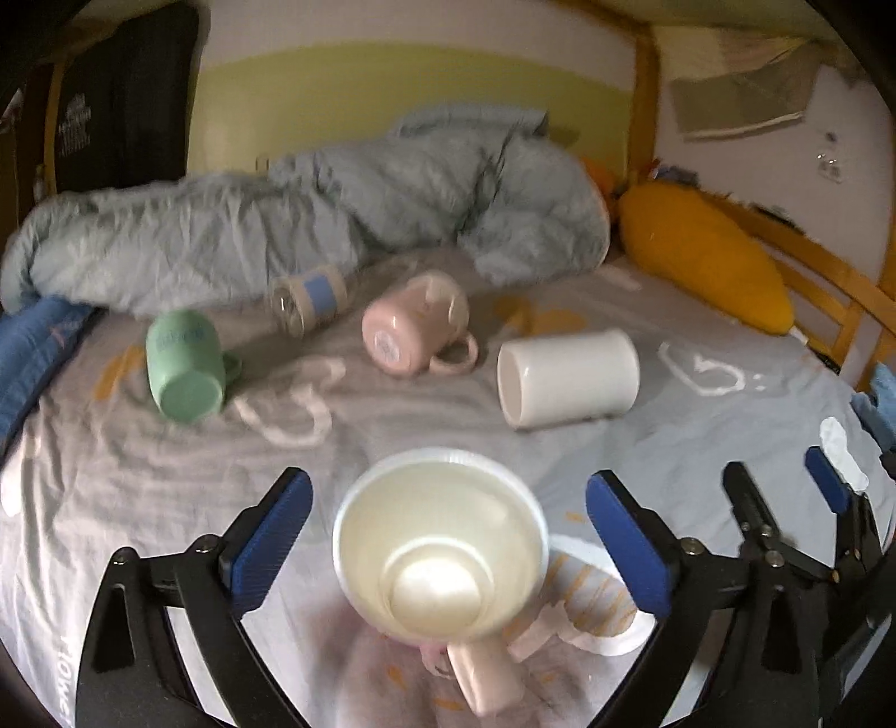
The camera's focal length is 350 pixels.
- Tap the pink-based mug on its side farthest from the white cup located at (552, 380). Does it scoot right or left as the camera sees it?
- right
- To correct an aim that landed on the white cup when the pink-based mug was the target, which way in the image should it move, left or right?
- left
